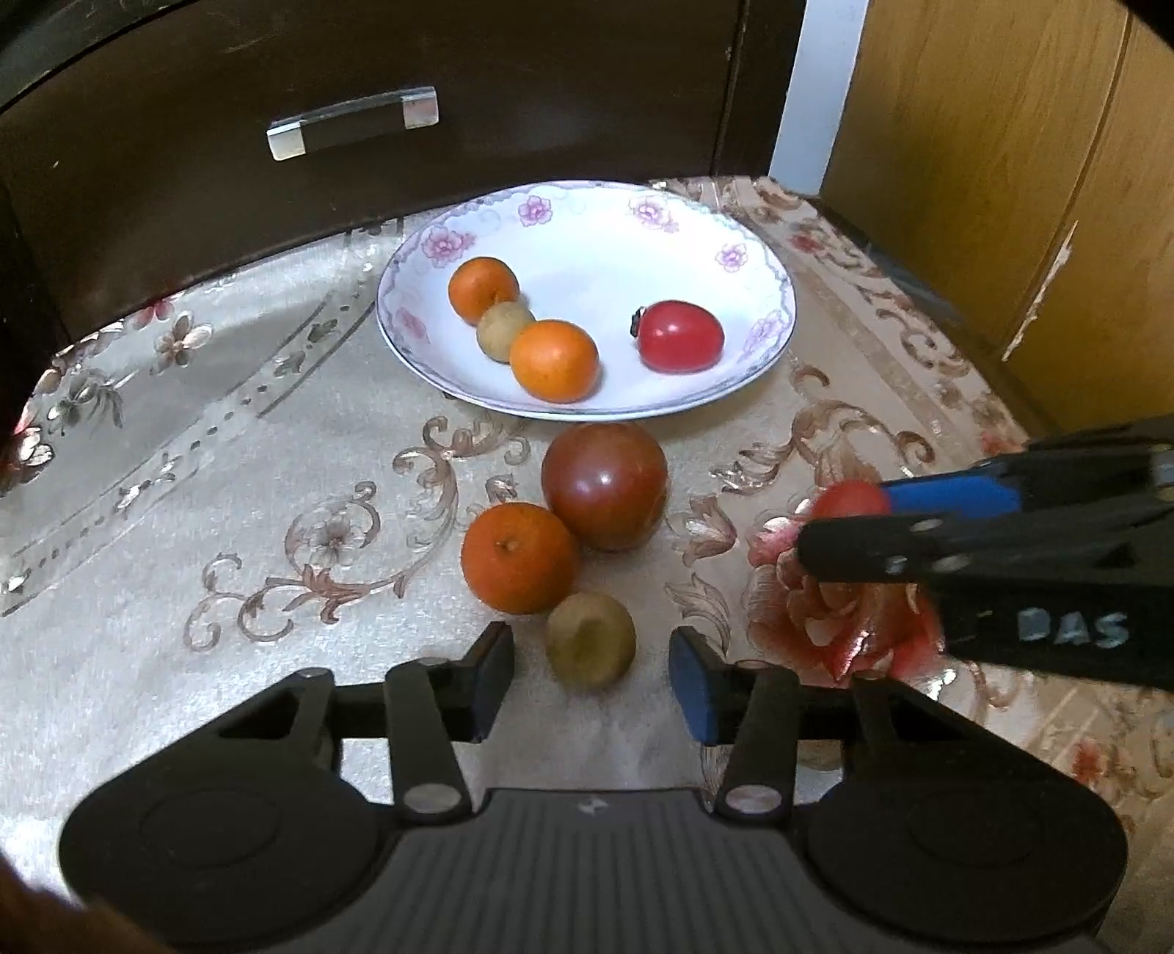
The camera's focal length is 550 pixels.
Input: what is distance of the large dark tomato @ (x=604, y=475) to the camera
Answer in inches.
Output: roughly 6.4 in
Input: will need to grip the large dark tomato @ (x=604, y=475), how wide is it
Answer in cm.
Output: roughly 4.0 cm
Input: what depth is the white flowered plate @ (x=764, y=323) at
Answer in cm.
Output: roughly 21.7 cm
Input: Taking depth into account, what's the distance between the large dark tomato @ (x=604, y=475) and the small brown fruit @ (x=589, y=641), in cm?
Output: roughly 4.9 cm
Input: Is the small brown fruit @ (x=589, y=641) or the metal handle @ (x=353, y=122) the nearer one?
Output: the small brown fruit
